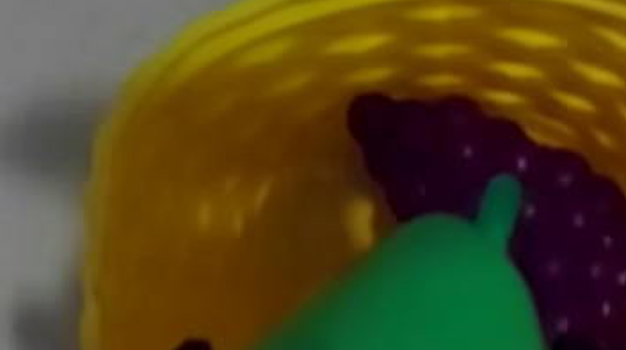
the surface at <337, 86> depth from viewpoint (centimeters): 23.6
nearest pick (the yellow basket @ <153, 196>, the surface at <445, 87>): yellow basket @ <153, 196>
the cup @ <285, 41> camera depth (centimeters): No cup in this image.
